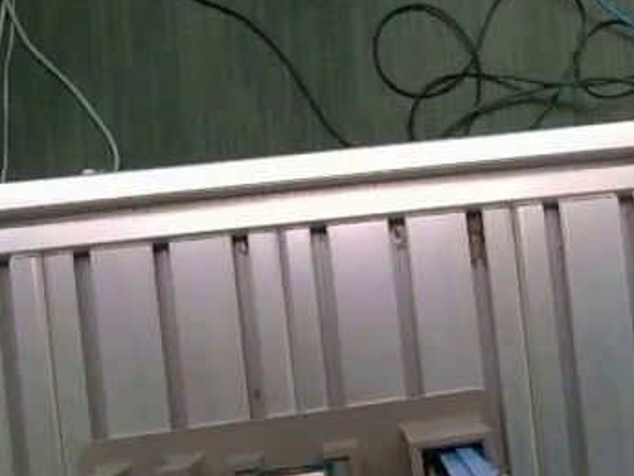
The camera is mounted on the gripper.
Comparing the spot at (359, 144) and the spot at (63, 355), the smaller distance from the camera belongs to the spot at (63, 355).
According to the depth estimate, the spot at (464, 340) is 36.4 cm from the camera.
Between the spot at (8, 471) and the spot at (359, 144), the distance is 93.0 cm.
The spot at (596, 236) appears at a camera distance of 36.7 cm.
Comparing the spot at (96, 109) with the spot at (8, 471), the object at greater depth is the spot at (96, 109).
